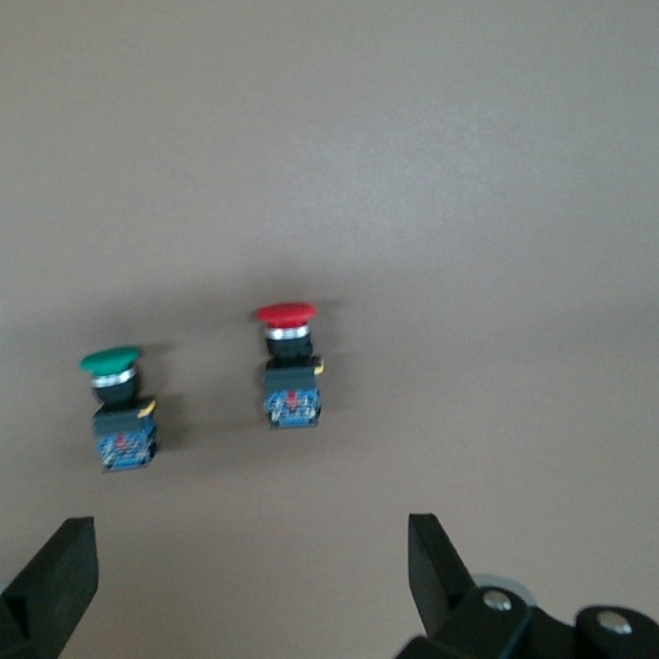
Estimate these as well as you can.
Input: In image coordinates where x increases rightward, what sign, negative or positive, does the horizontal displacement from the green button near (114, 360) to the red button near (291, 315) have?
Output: positive
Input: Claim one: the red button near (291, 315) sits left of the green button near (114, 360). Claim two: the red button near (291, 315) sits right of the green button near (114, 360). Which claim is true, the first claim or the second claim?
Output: the second claim
